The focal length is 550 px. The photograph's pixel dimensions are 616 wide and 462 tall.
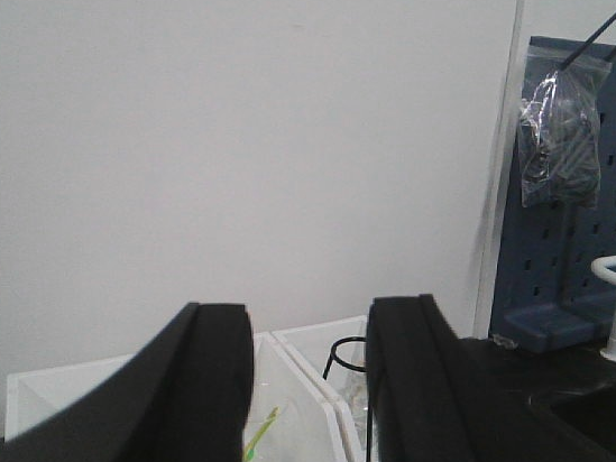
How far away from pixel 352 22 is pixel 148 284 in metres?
0.450

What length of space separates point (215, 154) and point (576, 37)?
2.187 feet

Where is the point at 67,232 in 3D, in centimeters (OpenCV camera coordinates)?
(-28.8, 0.2, 66.8)

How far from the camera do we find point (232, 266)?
2.553ft

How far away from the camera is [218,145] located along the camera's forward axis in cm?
71.9

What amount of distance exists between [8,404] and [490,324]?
2.551 feet

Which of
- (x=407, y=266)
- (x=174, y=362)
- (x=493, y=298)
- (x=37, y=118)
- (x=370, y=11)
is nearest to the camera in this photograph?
(x=174, y=362)

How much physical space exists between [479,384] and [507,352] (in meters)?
0.962

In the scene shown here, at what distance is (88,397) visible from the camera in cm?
8.2

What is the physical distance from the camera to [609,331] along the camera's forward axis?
1030mm

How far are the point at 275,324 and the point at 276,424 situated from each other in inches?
7.80

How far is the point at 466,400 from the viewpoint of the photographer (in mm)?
92

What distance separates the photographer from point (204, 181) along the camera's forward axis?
72.4cm

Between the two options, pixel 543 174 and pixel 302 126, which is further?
pixel 543 174

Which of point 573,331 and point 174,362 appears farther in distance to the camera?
point 573,331

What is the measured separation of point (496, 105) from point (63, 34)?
66.5cm

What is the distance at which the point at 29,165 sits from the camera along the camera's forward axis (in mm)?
628

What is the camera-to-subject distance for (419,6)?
794 mm

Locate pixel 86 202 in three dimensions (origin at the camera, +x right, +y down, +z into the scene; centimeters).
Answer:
(-26.6, -3.4, 66.7)

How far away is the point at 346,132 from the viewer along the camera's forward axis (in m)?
0.800

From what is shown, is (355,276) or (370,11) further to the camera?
(355,276)

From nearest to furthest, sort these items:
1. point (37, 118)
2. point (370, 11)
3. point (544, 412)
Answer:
point (37, 118) → point (370, 11) → point (544, 412)

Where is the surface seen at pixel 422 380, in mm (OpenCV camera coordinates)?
(20, 26, 97)
